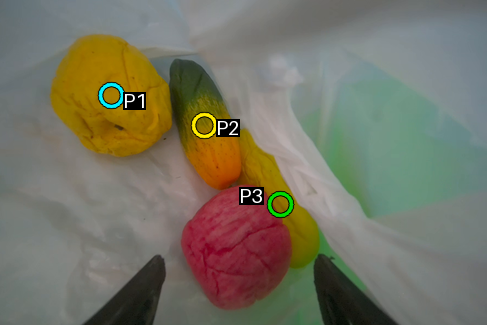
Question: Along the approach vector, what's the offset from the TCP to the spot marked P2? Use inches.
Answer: 2.9

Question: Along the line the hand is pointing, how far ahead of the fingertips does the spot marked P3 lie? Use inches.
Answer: 1.8

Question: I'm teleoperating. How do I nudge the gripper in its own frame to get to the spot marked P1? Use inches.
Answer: left by 2.9, up by 2.8 and forward by 2.0

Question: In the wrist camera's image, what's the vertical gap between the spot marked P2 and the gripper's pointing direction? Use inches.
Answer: up by 1.8

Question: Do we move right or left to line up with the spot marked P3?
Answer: right

